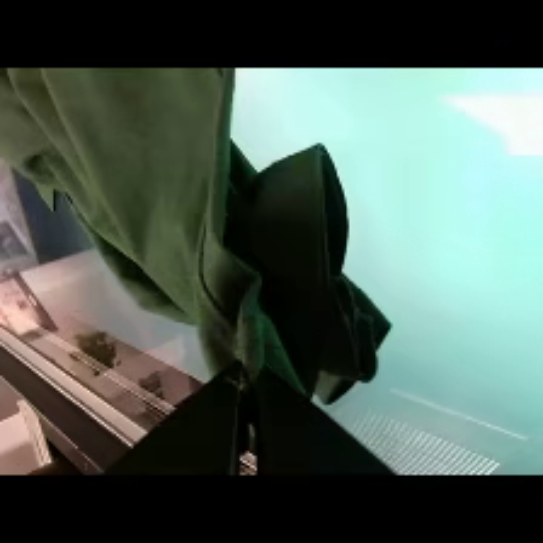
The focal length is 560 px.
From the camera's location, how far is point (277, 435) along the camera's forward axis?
0.115 m

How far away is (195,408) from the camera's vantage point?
127 millimetres

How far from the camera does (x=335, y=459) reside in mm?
104

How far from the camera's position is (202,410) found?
12.5 centimetres

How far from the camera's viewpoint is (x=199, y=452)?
106 millimetres

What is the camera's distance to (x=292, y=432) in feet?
0.378
